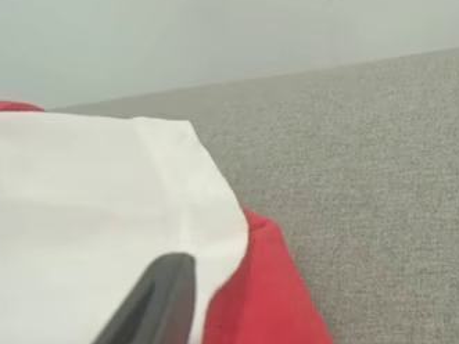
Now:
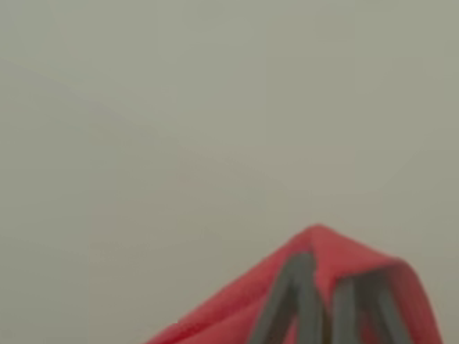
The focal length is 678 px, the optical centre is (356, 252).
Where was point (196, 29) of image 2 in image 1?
out of view
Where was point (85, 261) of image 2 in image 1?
out of view
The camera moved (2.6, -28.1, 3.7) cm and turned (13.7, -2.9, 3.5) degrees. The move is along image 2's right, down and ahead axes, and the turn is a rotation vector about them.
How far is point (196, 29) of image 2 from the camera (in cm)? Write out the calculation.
In image 1: out of view, so can't triangulate
Depth by eye ≈ 37.0 cm
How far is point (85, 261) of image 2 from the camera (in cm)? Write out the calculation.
In image 1: out of view, so can't triangulate
Depth by eye ≈ 43.8 cm
